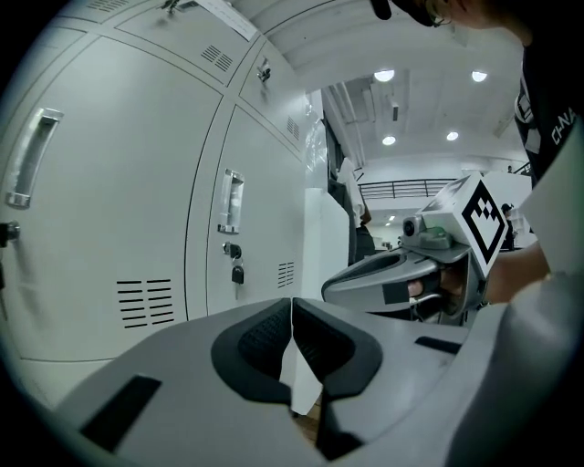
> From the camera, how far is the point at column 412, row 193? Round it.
4.64 m
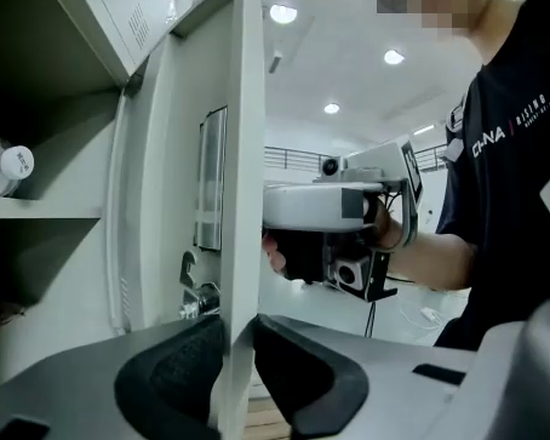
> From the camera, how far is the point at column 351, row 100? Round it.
4.87 m
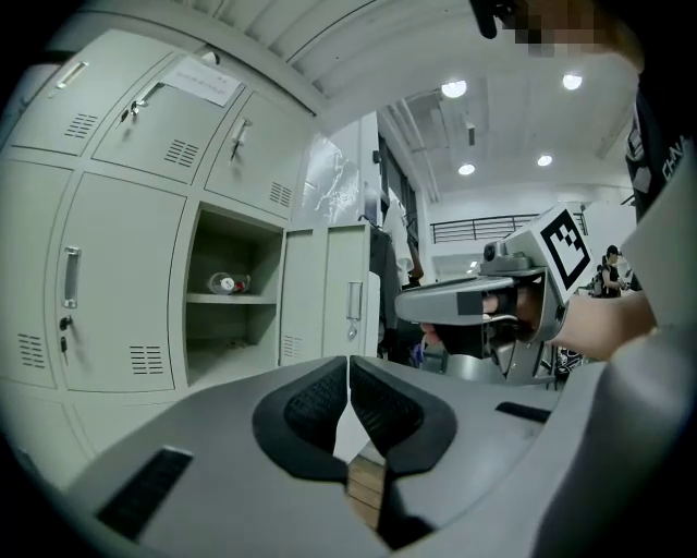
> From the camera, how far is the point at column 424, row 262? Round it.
4.99 m
